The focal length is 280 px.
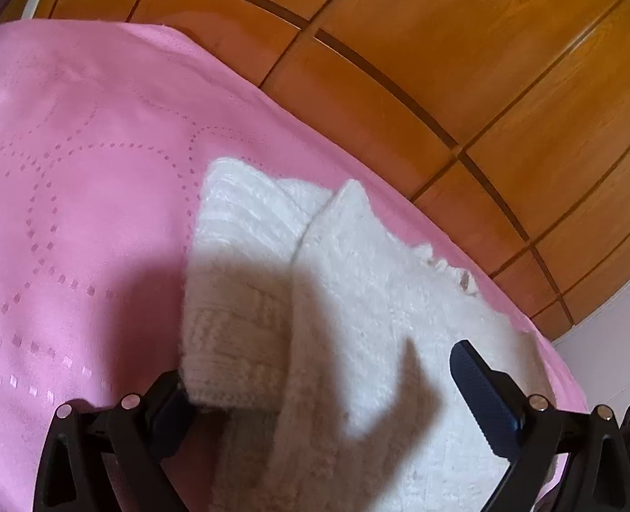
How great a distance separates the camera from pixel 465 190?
0.54 metres

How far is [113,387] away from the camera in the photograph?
0.07 meters

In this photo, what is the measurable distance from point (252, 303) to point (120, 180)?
0.323 feet

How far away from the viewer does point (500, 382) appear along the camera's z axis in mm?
74

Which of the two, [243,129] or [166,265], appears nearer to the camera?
[166,265]

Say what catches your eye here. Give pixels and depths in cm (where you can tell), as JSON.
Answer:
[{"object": "sleeve cuff", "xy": [225, 371], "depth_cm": 8.8}, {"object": "white knitted garment", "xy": [357, 326]}, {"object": "wooden wardrobe", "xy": [470, 76], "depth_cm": 39.1}, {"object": "pink bedspread", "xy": [85, 189]}]

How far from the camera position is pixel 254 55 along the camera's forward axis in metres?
0.41

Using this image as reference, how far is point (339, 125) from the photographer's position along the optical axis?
0.49m

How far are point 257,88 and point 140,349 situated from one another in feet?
1.66

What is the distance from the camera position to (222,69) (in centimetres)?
36.9

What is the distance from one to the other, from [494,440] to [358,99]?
0.53m

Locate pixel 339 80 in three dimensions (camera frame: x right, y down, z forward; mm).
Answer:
(41, -321, 435)

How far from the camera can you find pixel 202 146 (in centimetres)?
18.7

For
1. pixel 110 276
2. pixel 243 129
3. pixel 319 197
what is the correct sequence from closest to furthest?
1. pixel 110 276
2. pixel 319 197
3. pixel 243 129

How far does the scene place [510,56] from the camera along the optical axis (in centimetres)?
33.8

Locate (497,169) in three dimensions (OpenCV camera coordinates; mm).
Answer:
(403, -197, 502)

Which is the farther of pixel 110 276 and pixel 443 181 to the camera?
pixel 443 181

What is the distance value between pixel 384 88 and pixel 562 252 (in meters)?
0.72
